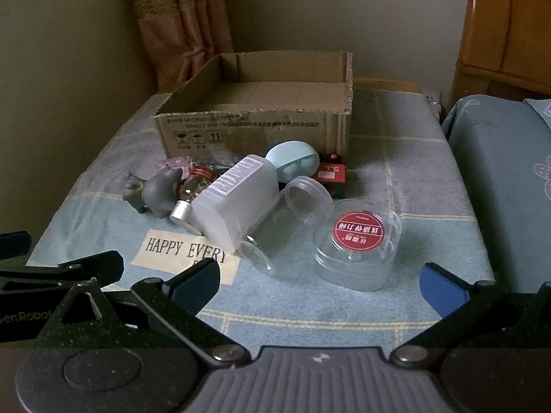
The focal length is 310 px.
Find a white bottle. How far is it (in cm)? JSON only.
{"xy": [237, 201], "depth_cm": 27.2}
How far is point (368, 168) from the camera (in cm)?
39.1
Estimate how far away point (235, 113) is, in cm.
34.2
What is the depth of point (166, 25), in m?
0.630
